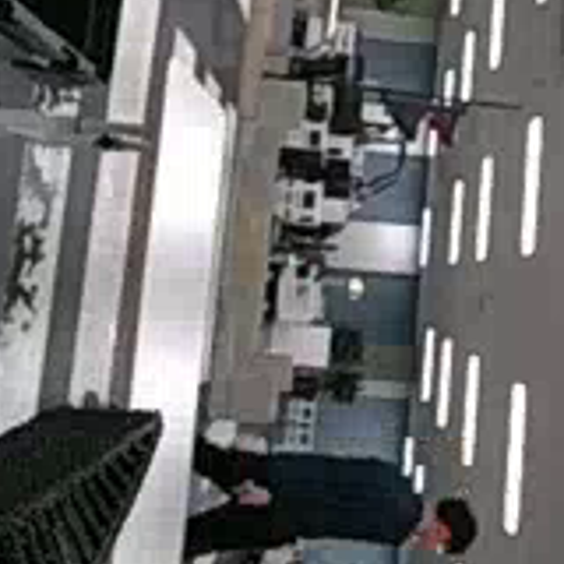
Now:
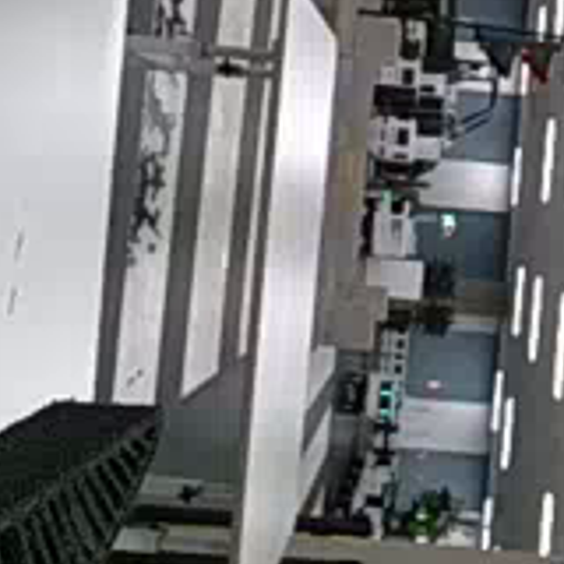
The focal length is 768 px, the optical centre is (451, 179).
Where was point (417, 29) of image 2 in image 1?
[324, 92]
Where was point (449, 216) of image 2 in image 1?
[357, 279]
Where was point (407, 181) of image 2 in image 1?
[314, 244]
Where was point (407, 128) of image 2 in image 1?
[313, 191]
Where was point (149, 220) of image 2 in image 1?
[25, 296]
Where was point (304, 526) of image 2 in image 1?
out of view
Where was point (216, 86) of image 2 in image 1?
[104, 156]
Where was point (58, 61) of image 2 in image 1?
out of view
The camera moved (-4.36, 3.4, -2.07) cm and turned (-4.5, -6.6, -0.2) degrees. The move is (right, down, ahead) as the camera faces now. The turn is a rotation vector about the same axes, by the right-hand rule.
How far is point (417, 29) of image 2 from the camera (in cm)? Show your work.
Match in image 1: (324, 92)
Lens distortion: small
With the camera's turn undone = (324, 92) rotated by (4.5, 6.6, 0.2) degrees = (413, 31)
Parallax in x = 413 - 417 = -4 px, too small to triangulate
Estimated depth ≈ 955.0 cm
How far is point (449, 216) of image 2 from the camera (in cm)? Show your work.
Match in image 1: (357, 279)
Lens distortion: small
With the camera's turn undone = (357, 279) rotated by (4.5, 6.6, 0.2) degrees = (446, 217)
Parallax in x = 446 - 449 = -3 px, too small to triangulate
Estimated depth ≈ 1276.1 cm
